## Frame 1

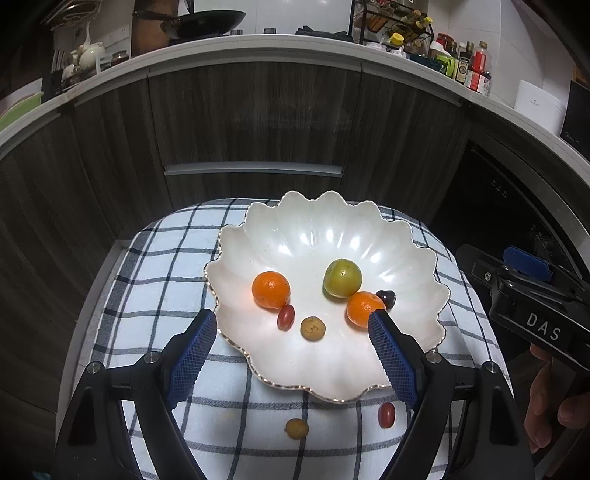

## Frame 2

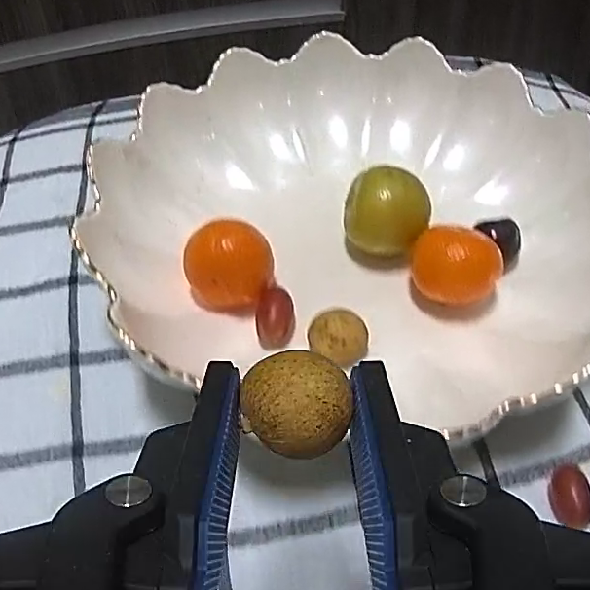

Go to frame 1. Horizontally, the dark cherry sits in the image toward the right.
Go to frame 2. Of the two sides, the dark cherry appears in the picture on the right.
